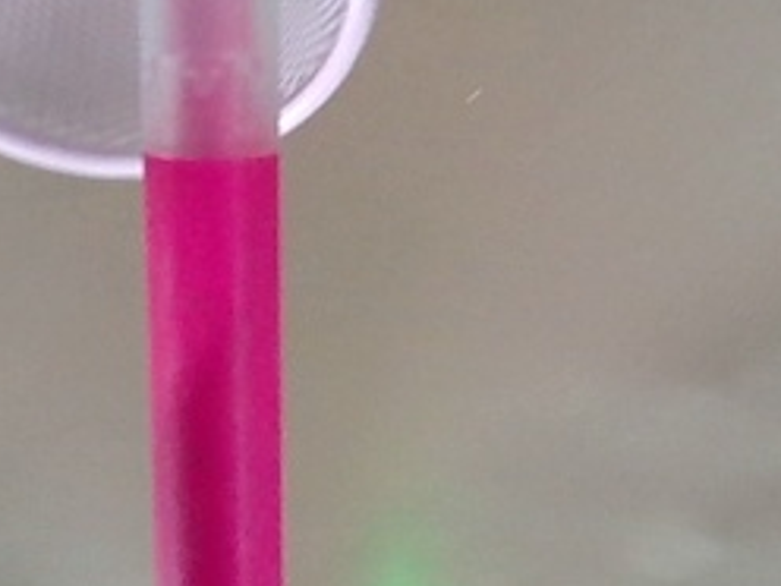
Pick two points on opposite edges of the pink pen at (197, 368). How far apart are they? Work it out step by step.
Actual size ≈ 1.4 cm
Edge pixels: (151, 368), (277, 368)
Size in pixels = 277 - 151 = 126 px
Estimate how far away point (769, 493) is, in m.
0.565
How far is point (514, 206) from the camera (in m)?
0.396
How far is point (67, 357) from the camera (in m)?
0.454
